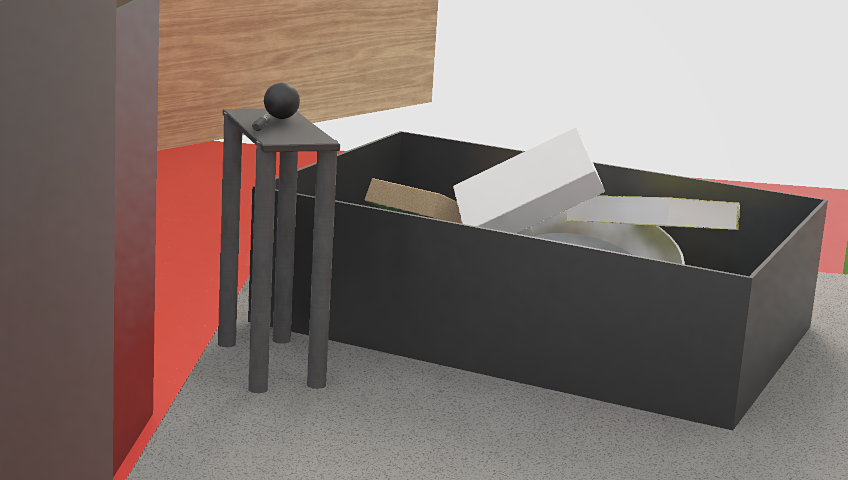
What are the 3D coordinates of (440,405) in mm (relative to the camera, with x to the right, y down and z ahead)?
(18, 178, 1666)

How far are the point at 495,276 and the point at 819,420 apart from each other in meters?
0.386

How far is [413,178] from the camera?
219.1 centimetres

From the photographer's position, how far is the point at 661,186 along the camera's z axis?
2038 mm

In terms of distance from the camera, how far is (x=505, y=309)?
1732 millimetres

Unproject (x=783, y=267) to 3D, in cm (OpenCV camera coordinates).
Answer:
(40.6, 3.1, 175.3)

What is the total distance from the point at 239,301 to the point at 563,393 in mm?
462

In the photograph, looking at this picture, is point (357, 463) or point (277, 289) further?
point (277, 289)

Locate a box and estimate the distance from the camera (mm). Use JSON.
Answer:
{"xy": [530, 186], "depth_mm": 1830}

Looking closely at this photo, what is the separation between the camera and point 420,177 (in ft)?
7.173

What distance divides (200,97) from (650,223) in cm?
494.4

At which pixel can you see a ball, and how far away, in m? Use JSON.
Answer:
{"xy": [281, 100], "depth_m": 1.686}

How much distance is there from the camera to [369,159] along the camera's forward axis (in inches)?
82.83

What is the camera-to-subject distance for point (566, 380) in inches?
67.69

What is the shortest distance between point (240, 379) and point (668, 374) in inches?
18.31

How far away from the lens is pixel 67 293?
2.088 m

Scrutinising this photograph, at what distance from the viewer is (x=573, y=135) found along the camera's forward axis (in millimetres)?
1882

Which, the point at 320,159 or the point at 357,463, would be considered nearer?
the point at 357,463
